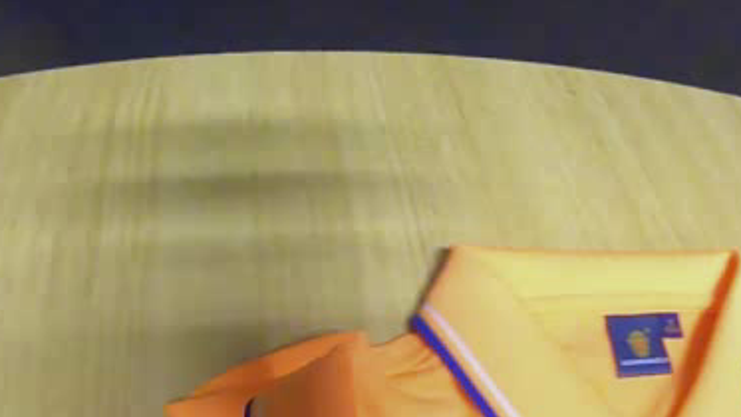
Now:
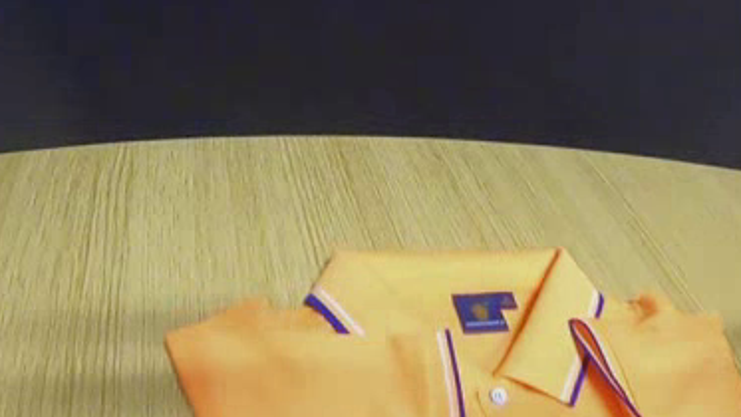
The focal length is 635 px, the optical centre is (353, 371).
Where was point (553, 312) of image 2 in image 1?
[730, 355]
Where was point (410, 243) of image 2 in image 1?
[545, 225]
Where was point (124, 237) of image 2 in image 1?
[150, 206]
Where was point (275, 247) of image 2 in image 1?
[364, 225]
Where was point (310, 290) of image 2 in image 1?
[416, 307]
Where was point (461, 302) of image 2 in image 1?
[616, 329]
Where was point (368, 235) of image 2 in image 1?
[489, 208]
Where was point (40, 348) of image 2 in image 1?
[37, 392]
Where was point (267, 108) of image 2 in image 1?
[348, 14]
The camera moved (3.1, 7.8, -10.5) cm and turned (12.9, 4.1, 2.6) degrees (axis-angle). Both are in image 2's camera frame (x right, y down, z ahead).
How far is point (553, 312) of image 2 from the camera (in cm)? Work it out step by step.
Match in image 1: (730, 355)
Lens distortion: too large to triangulate
Estimated depth ≈ 36.3 cm
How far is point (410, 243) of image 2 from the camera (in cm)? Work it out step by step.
Match in image 1: (545, 225)
Lens distortion: too large to triangulate
Estimated depth ≈ 41.1 cm
